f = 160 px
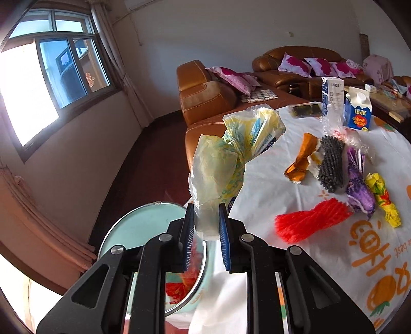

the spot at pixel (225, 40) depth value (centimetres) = 190.9
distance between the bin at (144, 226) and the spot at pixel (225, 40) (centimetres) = 273.7
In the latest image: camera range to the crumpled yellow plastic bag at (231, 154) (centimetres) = 13.2
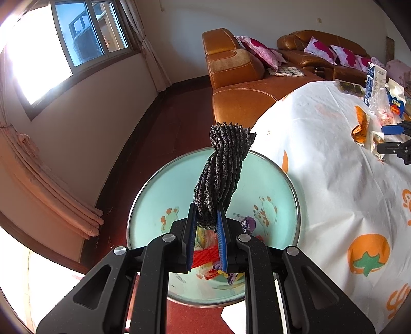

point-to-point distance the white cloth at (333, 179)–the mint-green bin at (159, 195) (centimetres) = 25.2
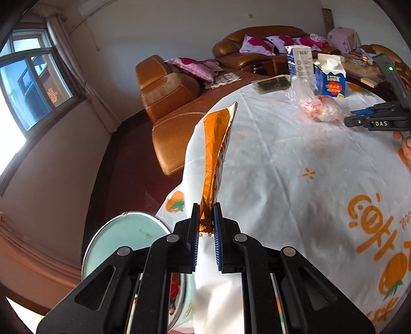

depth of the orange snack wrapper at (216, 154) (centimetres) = 12.1
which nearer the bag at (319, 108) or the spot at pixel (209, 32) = bag at (319, 108)
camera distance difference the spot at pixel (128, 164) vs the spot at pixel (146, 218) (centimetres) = 139.3
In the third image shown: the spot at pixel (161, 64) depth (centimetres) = 111.5
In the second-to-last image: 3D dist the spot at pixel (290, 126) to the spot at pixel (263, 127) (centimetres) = 23.5
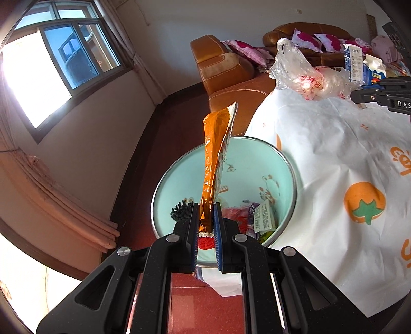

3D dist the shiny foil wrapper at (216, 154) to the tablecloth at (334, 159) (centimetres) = 15.5
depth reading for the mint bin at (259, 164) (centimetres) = 29.1
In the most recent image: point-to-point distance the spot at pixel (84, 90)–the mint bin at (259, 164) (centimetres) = 155.6
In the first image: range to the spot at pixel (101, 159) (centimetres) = 132.1
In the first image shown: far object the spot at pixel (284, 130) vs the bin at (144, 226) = bin at (144, 226)
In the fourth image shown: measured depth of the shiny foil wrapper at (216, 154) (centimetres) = 11.8
